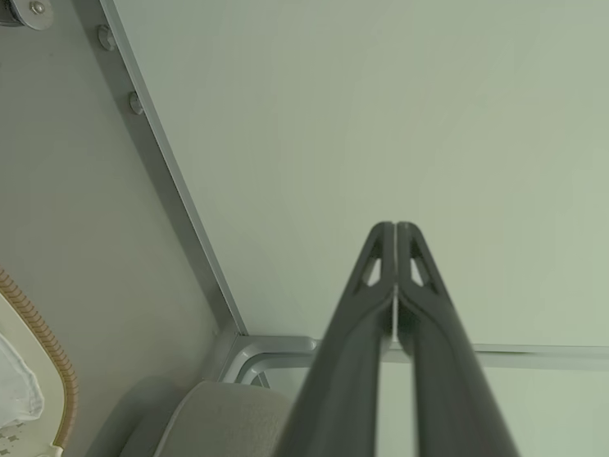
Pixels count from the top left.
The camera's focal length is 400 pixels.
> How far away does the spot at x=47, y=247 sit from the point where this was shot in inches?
23.3 inches.
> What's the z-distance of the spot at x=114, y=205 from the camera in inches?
27.5 inches.
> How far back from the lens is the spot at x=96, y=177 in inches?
26.1 inches.
